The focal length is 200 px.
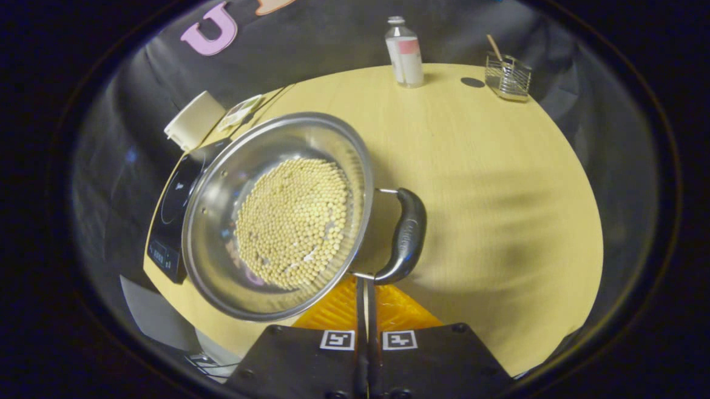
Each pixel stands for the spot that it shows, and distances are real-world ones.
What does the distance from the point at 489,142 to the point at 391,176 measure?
6.40 inches

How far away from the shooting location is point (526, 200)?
0.172 metres

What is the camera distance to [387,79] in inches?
15.16

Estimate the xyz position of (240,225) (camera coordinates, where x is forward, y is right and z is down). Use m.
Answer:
(0.262, -0.176, 0.044)

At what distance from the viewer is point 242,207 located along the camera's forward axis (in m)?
0.276

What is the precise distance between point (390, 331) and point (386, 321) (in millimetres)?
17

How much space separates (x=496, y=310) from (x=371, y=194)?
188mm

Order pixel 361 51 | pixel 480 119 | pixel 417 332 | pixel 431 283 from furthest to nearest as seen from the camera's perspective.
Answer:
pixel 361 51 > pixel 480 119 > pixel 431 283 > pixel 417 332

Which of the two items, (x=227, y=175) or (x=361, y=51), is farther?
(x=361, y=51)

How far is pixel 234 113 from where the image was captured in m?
0.520

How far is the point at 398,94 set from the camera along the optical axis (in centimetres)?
33.8

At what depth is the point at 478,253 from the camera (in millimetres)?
168

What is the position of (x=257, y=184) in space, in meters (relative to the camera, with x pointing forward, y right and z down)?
(0.285, -0.156, -0.028)

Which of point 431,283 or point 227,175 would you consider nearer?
point 431,283

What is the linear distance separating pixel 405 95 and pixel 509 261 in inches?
14.38

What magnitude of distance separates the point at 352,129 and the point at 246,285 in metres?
0.246

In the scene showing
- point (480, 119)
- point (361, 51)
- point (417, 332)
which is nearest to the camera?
point (417, 332)

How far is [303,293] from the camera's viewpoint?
0.180 metres

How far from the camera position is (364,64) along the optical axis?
0.441 m

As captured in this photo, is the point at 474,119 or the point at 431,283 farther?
the point at 474,119

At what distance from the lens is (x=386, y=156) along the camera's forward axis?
0.267m

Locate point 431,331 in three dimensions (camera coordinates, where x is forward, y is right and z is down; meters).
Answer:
(0.061, 0.032, 0.065)

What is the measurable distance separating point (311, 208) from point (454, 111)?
0.291 metres
